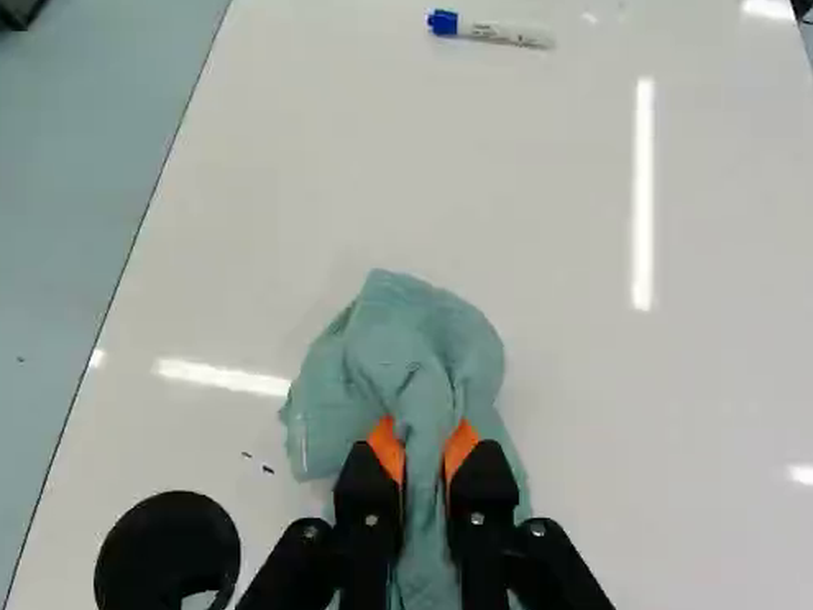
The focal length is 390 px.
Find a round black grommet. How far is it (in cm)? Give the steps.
Position in the image: (169, 556)
Edges: (101, 551), (234, 589)
Apparent size = √((234 - 101)² + (589 - 551)²) = 138 px
Real size ≈ 8.9 cm
Distance from the camera = focal length · real size / apparent size = 390 · 8.9 / 138 = 25.2 cm
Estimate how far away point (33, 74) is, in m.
1.36
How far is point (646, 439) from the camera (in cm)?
27.2
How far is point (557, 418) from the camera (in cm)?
27.5
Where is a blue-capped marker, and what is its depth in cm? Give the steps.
Position in the image: (447, 25)
Edges: (427, 20), (550, 36)
Apparent size = √((550 - 427)² + (36 - 20)²) = 124 px
Real size ≈ 12.4 cm
Distance from the camera = focal length · real size / apparent size = 390 · 12.4 / 124 = 39.0 cm
